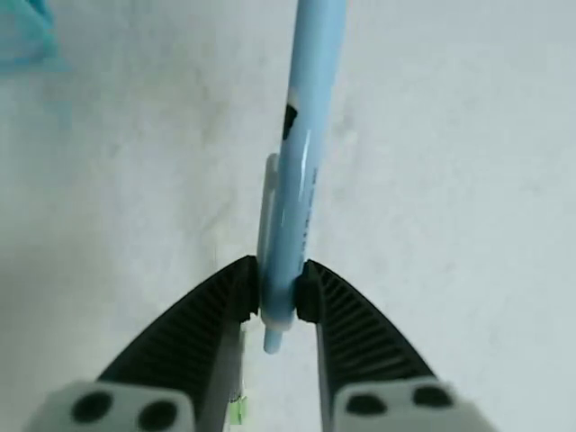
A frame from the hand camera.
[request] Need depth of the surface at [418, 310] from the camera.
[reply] 9.6 in
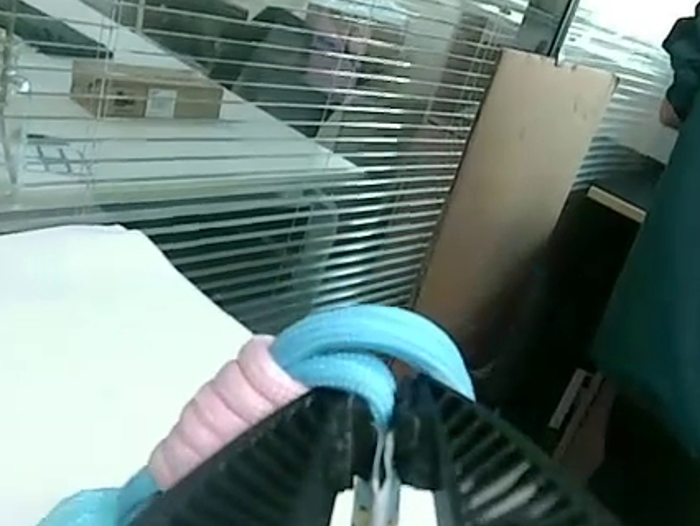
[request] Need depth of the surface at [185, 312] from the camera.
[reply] 26.7 in
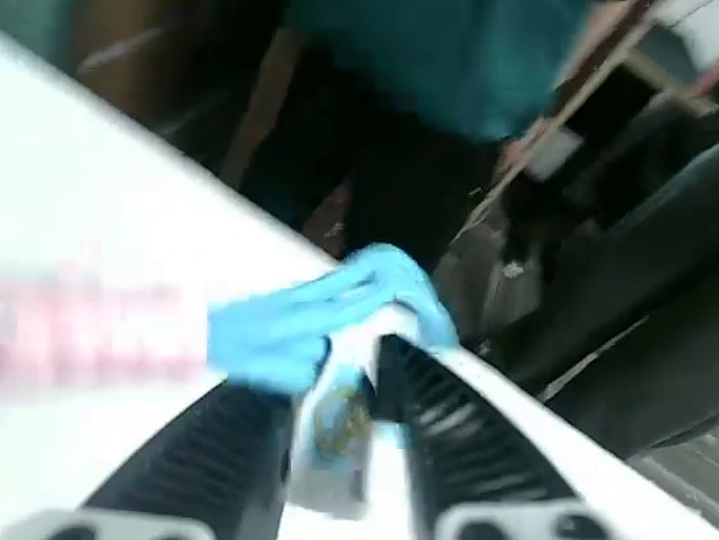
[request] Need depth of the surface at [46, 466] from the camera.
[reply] 10.7 in
